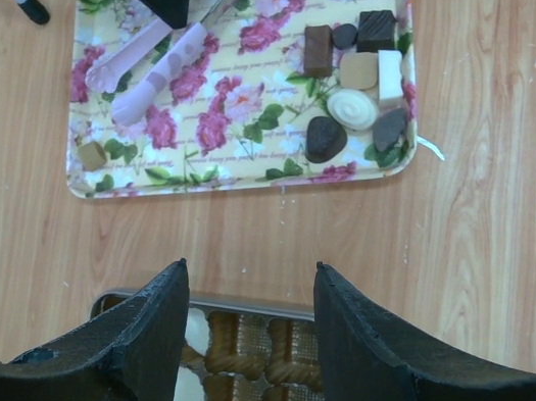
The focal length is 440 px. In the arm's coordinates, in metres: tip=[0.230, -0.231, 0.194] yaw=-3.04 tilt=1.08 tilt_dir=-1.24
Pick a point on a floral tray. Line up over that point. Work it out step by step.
Floral tray: at (253, 143)
Spot straight below the gripper: (348, 279)
Error right in the image ≈ -0.070 m
Error up in the image ≈ 0.106 m
Image right, in the arm's axes = (cos(yaw), sin(yaw)) = (cos(-3.04), sin(-3.04)) = (-0.995, -0.101)
Image up, in the arm's axes = (-sin(yaw), cos(yaw)) = (0.101, -0.995)
Move = error right × image right + error up × image up = -0.070 × (-0.995, -0.101) + 0.106 × (0.101, -0.995) = (0.080, -0.098) m
New position = tip + move = (0.230, -0.231) + (0.080, -0.098) = (0.310, -0.329) m
Distance to move = √(0.080² + (-0.098)²) = 0.127 m
Lined up before moving (within 0.02 m)? 0.127 ≥ 0.02, so no
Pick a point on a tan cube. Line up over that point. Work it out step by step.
Tan cube: at (93, 154)
Spot straight below the gripper: (348, 279)
Error right in the image ≈ -0.216 m
Error up in the image ≈ 0.106 m
Image right, in the arm's axes = (cos(yaw), sin(yaw)) = (cos(-3.04), sin(-3.04)) = (-0.995, -0.101)
Image up, in the arm's axes = (-sin(yaw), cos(yaw)) = (0.101, -0.995)
Move = error right × image right + error up × image up = -0.216 × (-0.995, -0.101) + 0.106 × (0.101, -0.995) = (0.226, -0.084) m
New position = tip + move = (0.230, -0.231) + (0.226, -0.084) = (0.456, -0.315) m
Distance to move = √(0.226² + (-0.084)²) = 0.241 m
Lined up before moving (within 0.02 m)? 0.241 ≥ 0.02, so no
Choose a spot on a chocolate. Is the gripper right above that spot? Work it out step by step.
Chocolate: at (353, 71)
Spot straight below the gripper: (348, 279)
Error right in the image ≈ 0.010 m
Error up in the image ≈ 0.149 m
Image right, in the arm's axes = (cos(yaw), sin(yaw)) = (cos(-3.04), sin(-3.04)) = (-0.995, -0.101)
Image up, in the arm's axes = (-sin(yaw), cos(yaw)) = (0.101, -0.995)
Move = error right × image right + error up × image up = 0.010 × (-0.995, -0.101) + 0.149 × (0.101, -0.995) = (0.005, -0.149) m
New position = tip + move = (0.230, -0.231) + (0.005, -0.149) = (0.235, -0.380) m
Distance to move = √(0.005² + (-0.149)²) = 0.149 m
Lined up (within 0.02 m)? 0.149 ≥ 0.02, so no
